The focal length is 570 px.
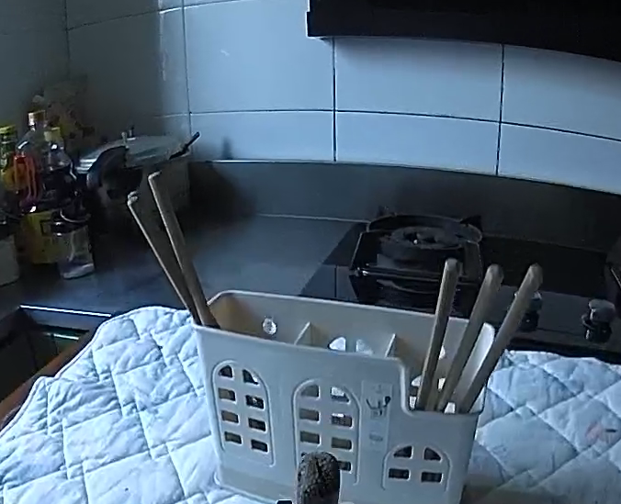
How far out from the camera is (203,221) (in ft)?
3.859

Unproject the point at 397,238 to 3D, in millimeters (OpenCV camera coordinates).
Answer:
(139, -24, 906)

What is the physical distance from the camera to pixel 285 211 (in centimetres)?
120.8

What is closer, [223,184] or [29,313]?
[29,313]

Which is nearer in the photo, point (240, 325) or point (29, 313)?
point (240, 325)

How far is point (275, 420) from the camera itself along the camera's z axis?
36.5 centimetres

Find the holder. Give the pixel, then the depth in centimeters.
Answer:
(337, 416), 34.9 centimeters

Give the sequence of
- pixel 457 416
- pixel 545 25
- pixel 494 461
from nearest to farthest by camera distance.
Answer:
pixel 457 416
pixel 494 461
pixel 545 25

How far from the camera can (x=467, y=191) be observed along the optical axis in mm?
1086

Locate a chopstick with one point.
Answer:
(316, 489)

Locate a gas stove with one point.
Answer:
(547,303)

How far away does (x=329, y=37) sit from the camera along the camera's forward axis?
109.2 centimetres

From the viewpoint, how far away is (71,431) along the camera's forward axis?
48.7 cm

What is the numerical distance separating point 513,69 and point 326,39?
366 millimetres

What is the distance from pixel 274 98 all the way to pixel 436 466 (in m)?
0.959

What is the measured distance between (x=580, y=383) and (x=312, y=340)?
12.70 inches

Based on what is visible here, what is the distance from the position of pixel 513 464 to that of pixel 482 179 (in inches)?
29.00

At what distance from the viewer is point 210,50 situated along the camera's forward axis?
1169mm

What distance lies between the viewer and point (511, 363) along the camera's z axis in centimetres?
58.4

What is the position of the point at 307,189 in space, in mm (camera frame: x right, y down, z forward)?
(-7, -131, 1181)
